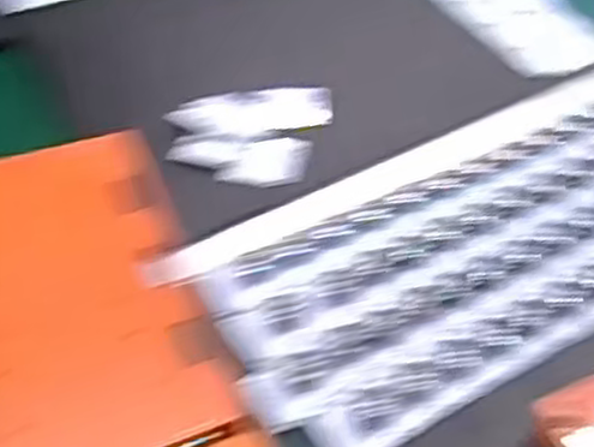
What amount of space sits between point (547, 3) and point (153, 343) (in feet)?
1.885

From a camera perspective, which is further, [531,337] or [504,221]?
[504,221]

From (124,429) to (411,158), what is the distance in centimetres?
33.2

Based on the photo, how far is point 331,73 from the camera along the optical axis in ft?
2.763

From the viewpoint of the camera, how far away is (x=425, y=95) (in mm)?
823

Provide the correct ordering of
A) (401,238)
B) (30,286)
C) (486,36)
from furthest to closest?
1. (486,36)
2. (401,238)
3. (30,286)

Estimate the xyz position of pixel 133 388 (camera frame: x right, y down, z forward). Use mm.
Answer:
(-93, 94, 536)

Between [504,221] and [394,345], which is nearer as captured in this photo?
[394,345]

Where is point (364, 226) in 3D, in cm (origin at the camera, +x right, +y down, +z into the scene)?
(5.0, 0.2, 66.5)

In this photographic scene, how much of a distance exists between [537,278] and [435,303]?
0.079 meters

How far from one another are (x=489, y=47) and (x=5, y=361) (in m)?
0.513

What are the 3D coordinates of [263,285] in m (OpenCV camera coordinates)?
(-0.022, 0.041, 0.619)

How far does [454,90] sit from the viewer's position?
81.8 centimetres

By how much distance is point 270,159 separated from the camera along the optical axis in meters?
0.721

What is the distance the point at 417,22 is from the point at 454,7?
0.046m

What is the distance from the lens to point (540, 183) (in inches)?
27.53

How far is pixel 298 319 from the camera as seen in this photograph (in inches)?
23.83

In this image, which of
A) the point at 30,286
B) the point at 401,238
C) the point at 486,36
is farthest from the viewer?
the point at 486,36

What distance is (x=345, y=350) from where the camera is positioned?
596mm

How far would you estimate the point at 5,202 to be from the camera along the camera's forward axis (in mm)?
582

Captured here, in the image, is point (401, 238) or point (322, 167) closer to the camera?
point (401, 238)

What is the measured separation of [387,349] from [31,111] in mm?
440

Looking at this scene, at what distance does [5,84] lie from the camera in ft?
2.780
